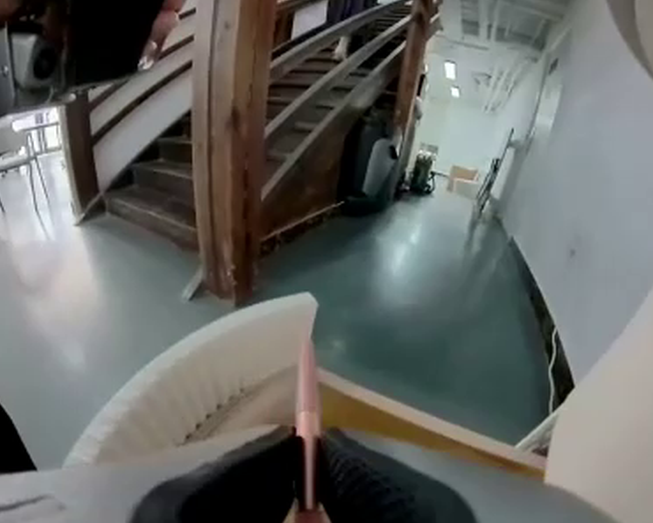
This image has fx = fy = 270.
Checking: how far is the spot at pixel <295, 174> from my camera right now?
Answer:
It's roughly 1.37 meters from the lens.
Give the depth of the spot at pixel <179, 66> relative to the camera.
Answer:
It's roughly 1.77 meters from the lens.
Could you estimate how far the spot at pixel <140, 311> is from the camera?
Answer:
It's roughly 0.88 meters from the lens.
